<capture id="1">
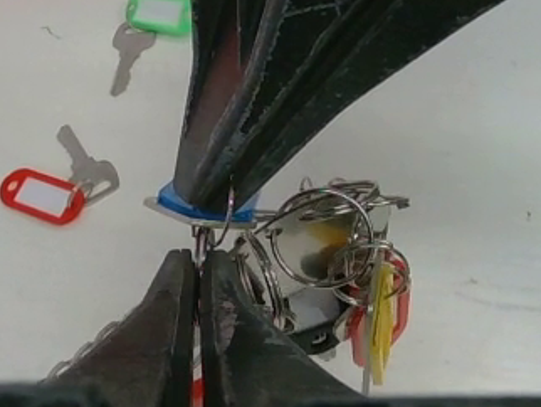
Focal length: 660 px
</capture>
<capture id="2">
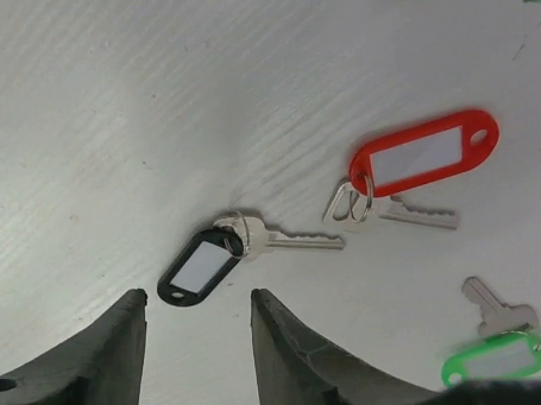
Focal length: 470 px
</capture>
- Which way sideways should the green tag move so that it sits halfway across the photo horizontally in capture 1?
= right
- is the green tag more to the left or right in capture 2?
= right
